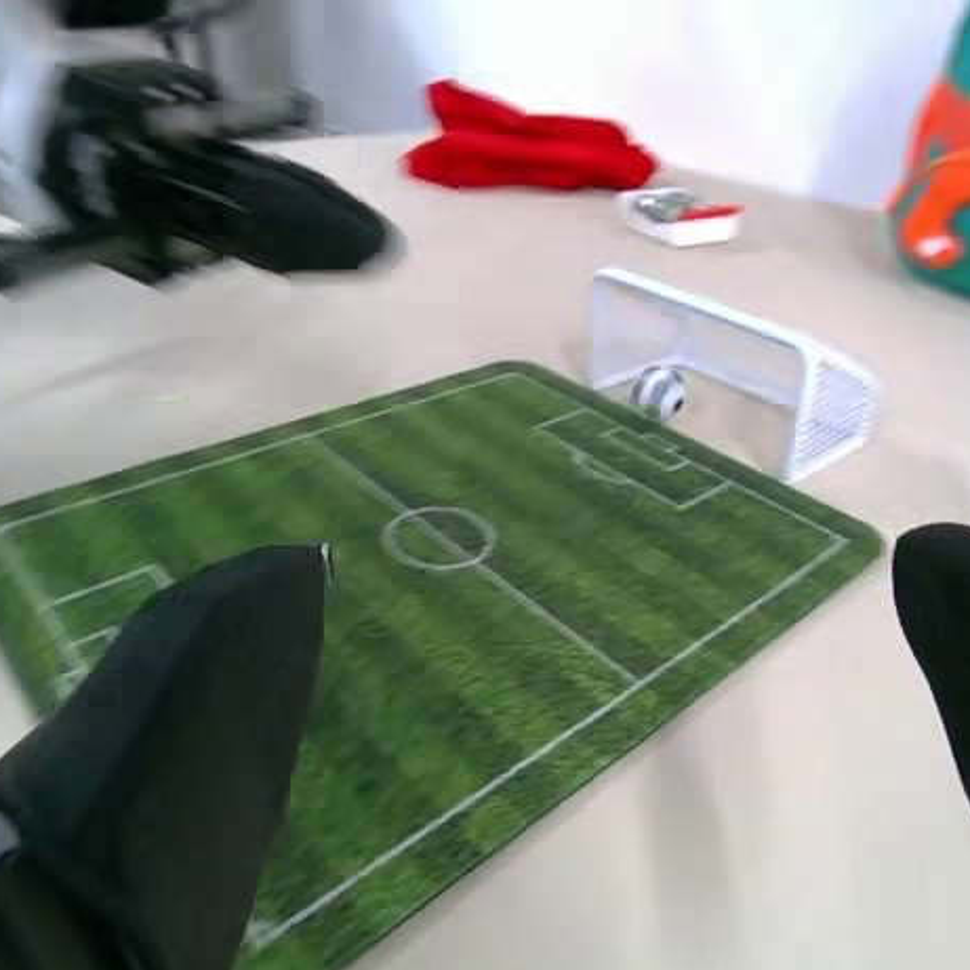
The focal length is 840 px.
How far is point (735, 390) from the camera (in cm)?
39.7
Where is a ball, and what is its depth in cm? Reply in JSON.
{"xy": [661, 388], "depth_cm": 37.5}
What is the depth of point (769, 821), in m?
0.188
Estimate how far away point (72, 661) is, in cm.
21.4
